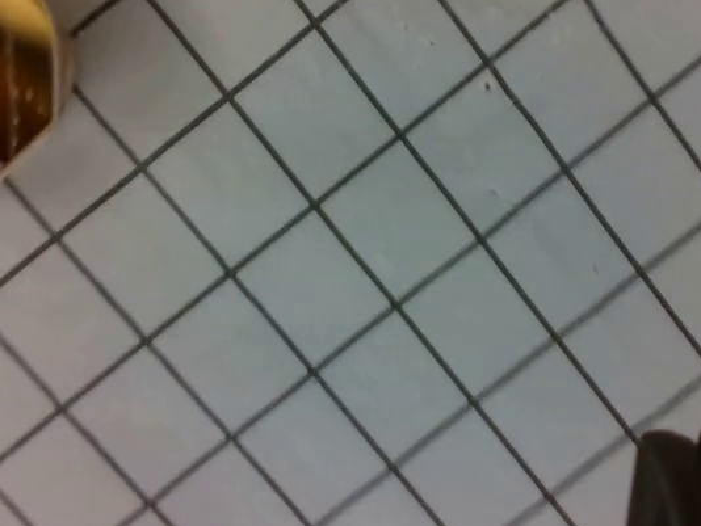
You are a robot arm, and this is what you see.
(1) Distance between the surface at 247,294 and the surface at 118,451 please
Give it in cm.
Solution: 8.0 centimetres
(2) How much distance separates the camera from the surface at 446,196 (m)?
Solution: 0.300 metres
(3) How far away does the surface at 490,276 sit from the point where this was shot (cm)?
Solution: 30.5 centimetres
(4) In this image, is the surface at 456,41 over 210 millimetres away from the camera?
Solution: yes
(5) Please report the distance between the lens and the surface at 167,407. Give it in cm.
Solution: 30.9 centimetres
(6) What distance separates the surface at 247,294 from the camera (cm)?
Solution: 30.2 centimetres
